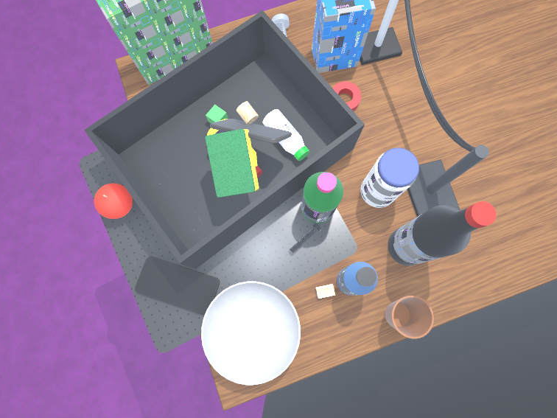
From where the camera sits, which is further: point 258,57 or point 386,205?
point 258,57

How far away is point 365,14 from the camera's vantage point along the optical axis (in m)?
0.693

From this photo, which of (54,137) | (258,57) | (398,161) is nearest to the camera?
(398,161)

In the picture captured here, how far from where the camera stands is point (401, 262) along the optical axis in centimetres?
73.8

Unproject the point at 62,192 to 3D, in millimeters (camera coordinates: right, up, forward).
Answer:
(-942, 70, 1708)

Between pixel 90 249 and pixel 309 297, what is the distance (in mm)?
1242

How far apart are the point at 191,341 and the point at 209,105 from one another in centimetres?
106.4

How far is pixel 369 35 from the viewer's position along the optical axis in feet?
2.803

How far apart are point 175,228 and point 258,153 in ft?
0.740

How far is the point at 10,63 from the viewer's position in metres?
1.854

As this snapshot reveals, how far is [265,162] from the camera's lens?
31.64 inches

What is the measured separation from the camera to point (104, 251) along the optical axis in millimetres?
1648

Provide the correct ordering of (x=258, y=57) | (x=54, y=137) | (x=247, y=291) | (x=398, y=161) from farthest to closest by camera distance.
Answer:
1. (x=54, y=137)
2. (x=258, y=57)
3. (x=247, y=291)
4. (x=398, y=161)

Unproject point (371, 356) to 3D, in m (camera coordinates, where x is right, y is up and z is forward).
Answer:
(0.336, -0.531, 1.404)

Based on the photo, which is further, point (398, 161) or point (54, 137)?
point (54, 137)

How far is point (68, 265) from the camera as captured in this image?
1.636 metres

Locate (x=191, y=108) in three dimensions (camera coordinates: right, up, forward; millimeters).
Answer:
(-184, 213, 833)

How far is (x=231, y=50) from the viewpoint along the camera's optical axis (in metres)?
0.773

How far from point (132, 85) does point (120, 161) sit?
0.632 ft

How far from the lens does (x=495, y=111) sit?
826 mm

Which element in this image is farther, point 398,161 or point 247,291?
point 247,291

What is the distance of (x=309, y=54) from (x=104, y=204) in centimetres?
52.9

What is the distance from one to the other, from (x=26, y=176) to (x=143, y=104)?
4.308ft
